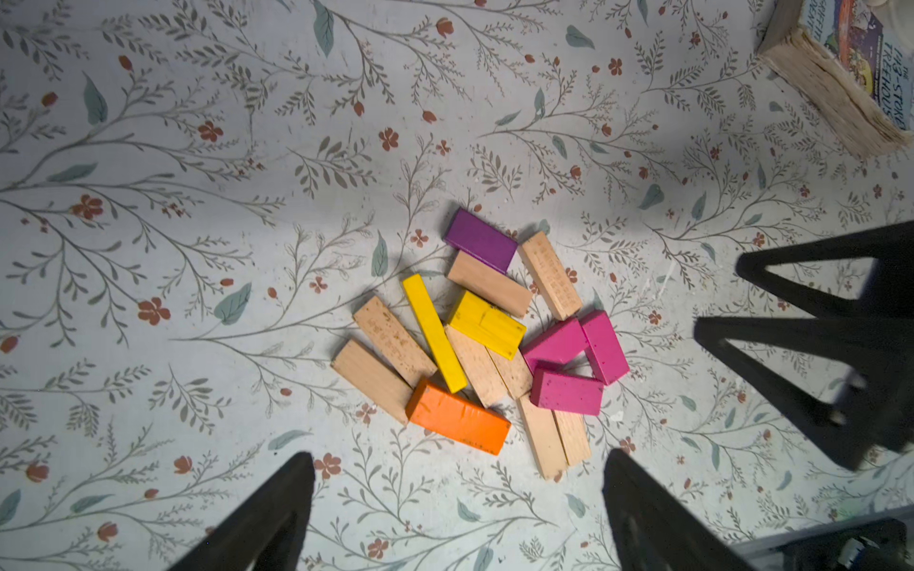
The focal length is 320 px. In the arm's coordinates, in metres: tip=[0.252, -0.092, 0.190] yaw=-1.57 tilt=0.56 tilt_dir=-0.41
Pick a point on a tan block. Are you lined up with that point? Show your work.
Tan block: pixel (392, 339)
Where the gripper would land: (406, 360)
Offset right in the picture ≈ -0.012 m
Offset up in the picture ≈ 0.015 m
Picture right, in the arm's axes = (cos(yaw), sin(yaw)) = (cos(-1.57), sin(-1.57)) = (0.001, -1.000)
Picture up, in the arm's axes = (-sin(yaw), cos(yaw)) = (1.000, 0.001)
Move = offset right · picture right + offset up · picture up = -0.012 · (0.001, -1.000) + 0.015 · (1.000, 0.001) = (0.015, 0.012) m
New position = tip + move = (0.252, -0.092) + (0.015, 0.012) = (0.267, -0.080) m
Distance to move = √(0.015² + 0.012²) = 0.019 m
Lined up (within 0.02 m)? 0.019 < 0.02, so yes
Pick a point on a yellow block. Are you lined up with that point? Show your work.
Yellow block: pixel (477, 318)
Where the gripper would land: (406, 360)
Offset right in the picture ≈ 0.053 m
Offset up in the picture ≈ 0.031 m
Picture right, in the arm's axes = (cos(yaw), sin(yaw)) = (cos(-1.57), sin(-1.57)) = (0.001, -1.000)
Picture up, in the arm's axes = (-sin(yaw), cos(yaw)) = (1.000, 0.001)
Move = offset right · picture right + offset up · picture up = 0.053 · (0.001, -1.000) + 0.031 · (1.000, 0.001) = (0.031, -0.053) m
New position = tip + move = (0.252, -0.092) + (0.031, -0.053) = (0.283, -0.145) m
Distance to move = √(0.031² + (-0.053)²) = 0.061 m
Lined up (within 0.02 m)? 0.061 ≥ 0.02, so no
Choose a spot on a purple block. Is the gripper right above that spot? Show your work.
Purple block: pixel (471, 236)
Where the gripper would land: (406, 360)
Offset right in the picture ≈ 0.052 m
Offset up in the picture ≈ 0.093 m
Picture right, in the arm's axes = (cos(yaw), sin(yaw)) = (cos(-1.57), sin(-1.57)) = (0.001, -1.000)
Picture up, in the arm's axes = (-sin(yaw), cos(yaw)) = (1.000, 0.001)
Move = offset right · picture right + offset up · picture up = 0.052 · (0.001, -1.000) + 0.093 · (1.000, 0.001) = (0.093, -0.052) m
New position = tip + move = (0.252, -0.092) + (0.093, -0.052) = (0.345, -0.144) m
Distance to move = √(0.093² + (-0.052)²) = 0.107 m
Lined up (within 0.02 m)? 0.107 ≥ 0.02, so no
